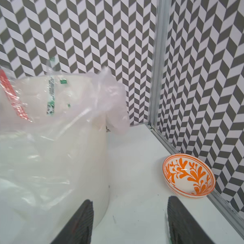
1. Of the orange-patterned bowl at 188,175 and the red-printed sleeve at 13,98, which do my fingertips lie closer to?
red-printed sleeve
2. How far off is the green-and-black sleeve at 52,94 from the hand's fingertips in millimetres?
235
